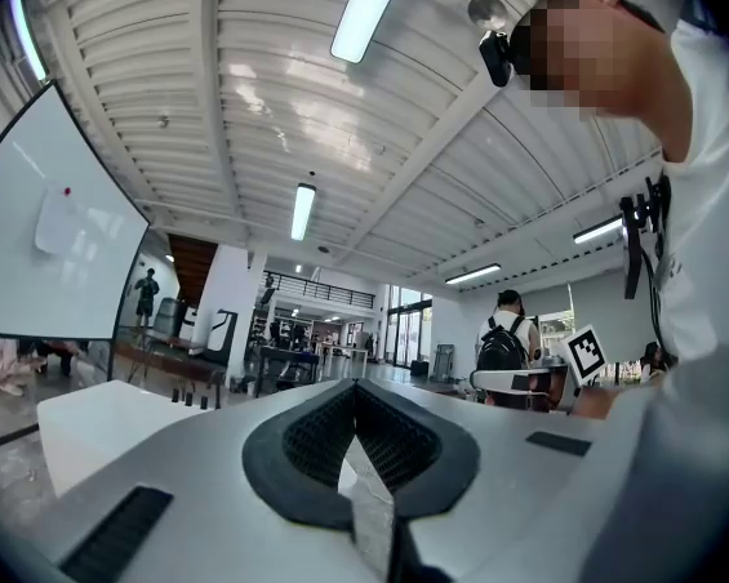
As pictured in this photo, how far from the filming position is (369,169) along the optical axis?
185.3cm

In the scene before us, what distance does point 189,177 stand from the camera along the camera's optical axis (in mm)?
1864

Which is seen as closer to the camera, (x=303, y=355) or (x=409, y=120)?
(x=409, y=120)

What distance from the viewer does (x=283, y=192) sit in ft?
7.470

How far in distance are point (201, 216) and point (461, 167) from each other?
420.7cm

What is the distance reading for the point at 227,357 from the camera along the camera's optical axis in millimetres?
3172

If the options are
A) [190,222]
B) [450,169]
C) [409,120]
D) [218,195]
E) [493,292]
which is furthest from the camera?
[493,292]

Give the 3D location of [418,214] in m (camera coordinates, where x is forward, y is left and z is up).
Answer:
(2.484, -0.742, 1.036)

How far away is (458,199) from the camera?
2075 millimetres

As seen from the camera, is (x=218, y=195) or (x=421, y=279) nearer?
(x=218, y=195)

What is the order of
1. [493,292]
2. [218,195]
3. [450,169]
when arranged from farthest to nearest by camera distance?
[493,292] > [218,195] > [450,169]

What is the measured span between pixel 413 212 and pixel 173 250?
5270 mm

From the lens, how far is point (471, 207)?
2152mm

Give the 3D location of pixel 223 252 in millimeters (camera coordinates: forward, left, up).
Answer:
(3492, 2974, 822)

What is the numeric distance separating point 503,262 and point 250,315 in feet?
16.536

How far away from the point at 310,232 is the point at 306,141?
5.964 ft

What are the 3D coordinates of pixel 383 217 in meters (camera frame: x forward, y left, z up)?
(2.637, -0.281, 1.050)

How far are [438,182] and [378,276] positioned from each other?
2.693 metres

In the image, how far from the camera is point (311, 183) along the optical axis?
2111 mm

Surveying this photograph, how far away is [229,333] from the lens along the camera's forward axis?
10.854ft

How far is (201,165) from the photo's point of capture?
1.713 m

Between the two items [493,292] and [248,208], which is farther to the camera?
[493,292]

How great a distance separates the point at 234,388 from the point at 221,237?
284.4 centimetres
